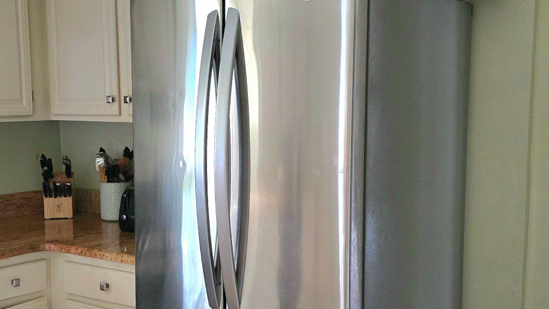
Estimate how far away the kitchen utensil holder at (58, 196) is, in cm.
340.7
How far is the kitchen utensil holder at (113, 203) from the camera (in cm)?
322.1
